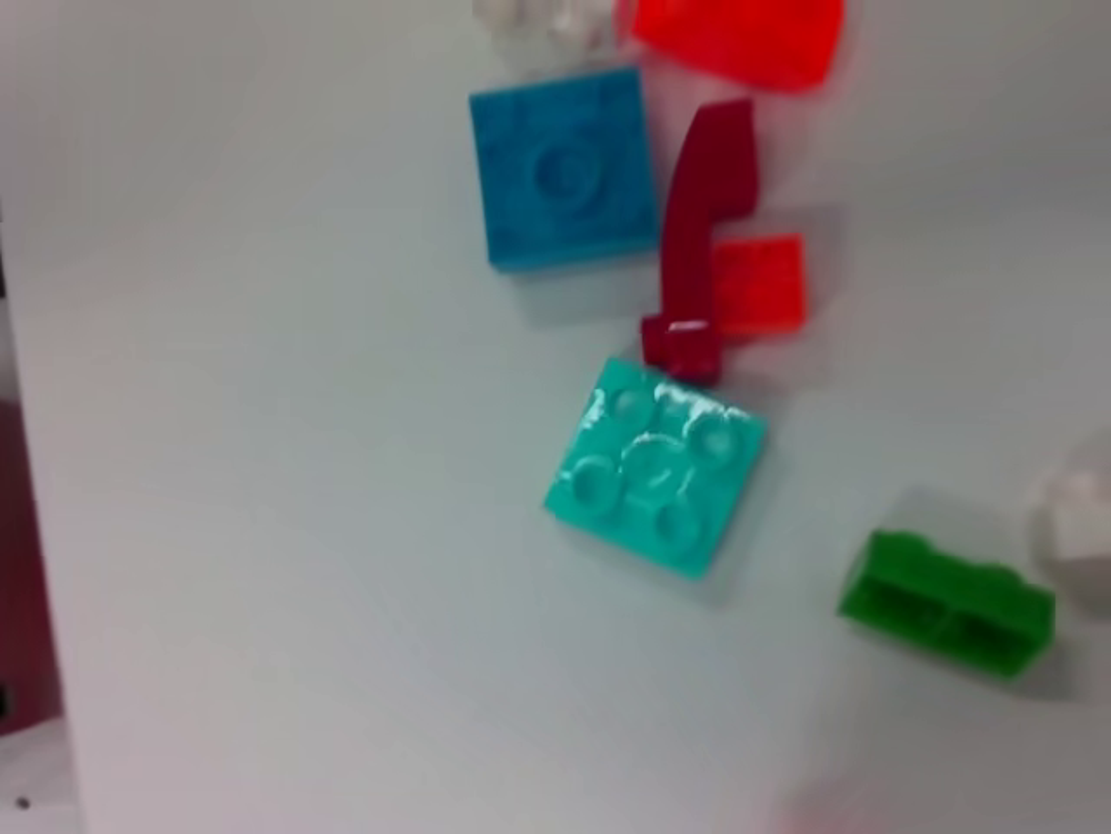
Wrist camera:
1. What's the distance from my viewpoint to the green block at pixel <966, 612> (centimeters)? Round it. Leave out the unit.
18
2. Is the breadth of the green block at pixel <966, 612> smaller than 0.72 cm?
No.
